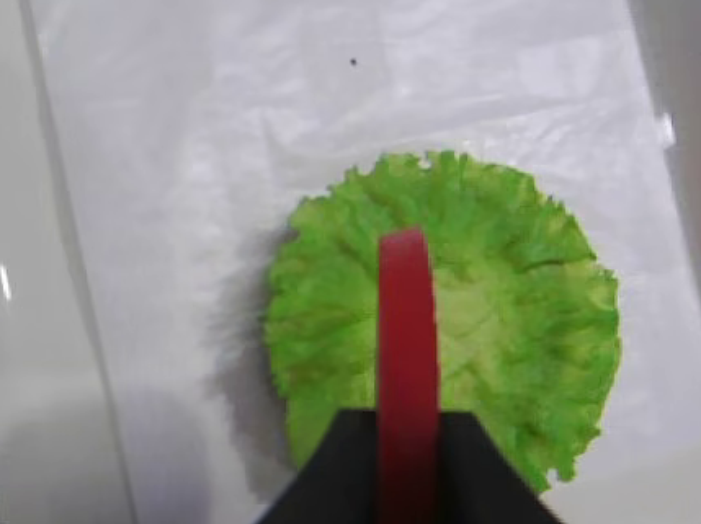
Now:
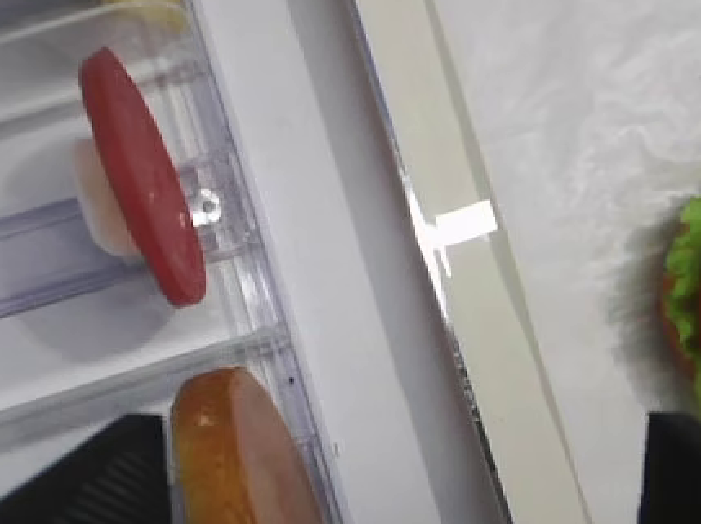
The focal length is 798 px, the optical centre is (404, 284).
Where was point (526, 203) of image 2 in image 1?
[113, 186]
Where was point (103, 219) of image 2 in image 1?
out of view
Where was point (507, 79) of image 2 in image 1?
[102, 28]
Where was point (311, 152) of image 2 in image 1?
out of view
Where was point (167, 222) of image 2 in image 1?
out of view
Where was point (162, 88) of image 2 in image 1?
out of view
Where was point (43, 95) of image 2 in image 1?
out of view
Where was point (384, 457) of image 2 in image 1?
out of view
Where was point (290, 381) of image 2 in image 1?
out of view
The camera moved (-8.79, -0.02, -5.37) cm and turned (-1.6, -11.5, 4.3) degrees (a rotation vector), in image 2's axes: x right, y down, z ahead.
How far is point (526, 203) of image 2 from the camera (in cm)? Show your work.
In image 1: (113, 186)
Lens distortion: small
Without the rotation = (113, 186) rotated by (1.6, 11.5, -4.3) degrees = (277, 184)
Disparity in x = 277 − 526 = -249 px
Pixels from centre = 277 − 404 = -127 px
Depth = (focal length × move right − pixels from centre × move ahead) ÷ disparity = (798 × (-8.79) − (-127) × (-5.37)) ÷ (-249) = (-7014.42 − 681.99) ÷ (-249) = -7696.41 ÷ (-249) = 30.9 cm
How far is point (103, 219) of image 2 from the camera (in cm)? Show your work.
In image 1: out of view, so can't triangulate
Depth ≈ 24.2 cm
